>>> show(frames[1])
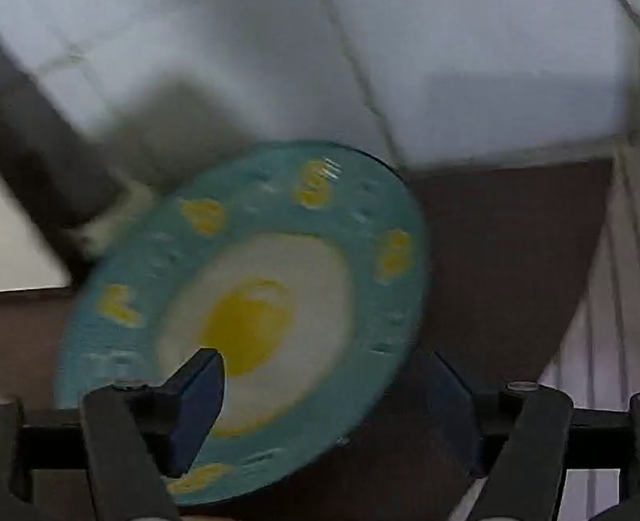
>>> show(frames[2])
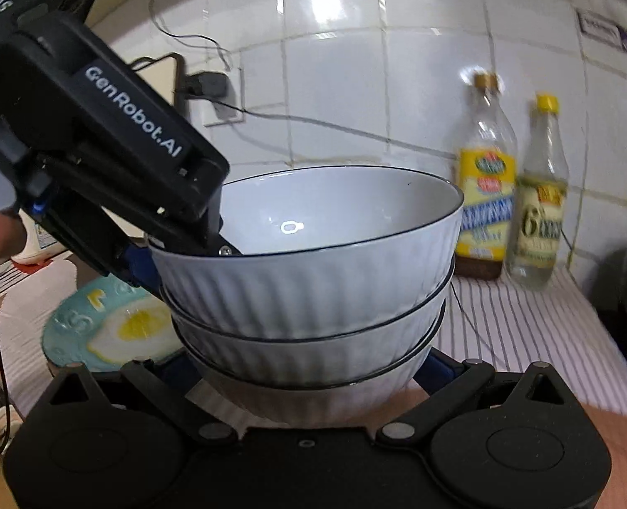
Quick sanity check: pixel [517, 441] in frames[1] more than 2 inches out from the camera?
yes
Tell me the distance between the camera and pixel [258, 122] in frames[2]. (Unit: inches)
Somewhere near 18.6 inches.
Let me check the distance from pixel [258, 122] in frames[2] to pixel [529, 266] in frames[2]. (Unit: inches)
That's roughly 18.0 inches.
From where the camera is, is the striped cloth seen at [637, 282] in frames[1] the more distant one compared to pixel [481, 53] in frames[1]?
no
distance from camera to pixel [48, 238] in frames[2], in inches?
Its depth is about 19.7 inches.
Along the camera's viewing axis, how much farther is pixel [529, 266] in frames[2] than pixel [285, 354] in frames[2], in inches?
10.3 inches.
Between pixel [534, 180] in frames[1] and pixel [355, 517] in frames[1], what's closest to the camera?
The closer one is pixel [355, 517] in frames[1].
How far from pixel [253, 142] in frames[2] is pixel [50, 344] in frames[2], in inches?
My estimate is 16.6 inches.
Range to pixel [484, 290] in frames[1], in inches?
9.9 inches.
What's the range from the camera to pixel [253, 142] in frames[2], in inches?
Pixel [253, 142] in frames[2] sits about 19.2 inches away.
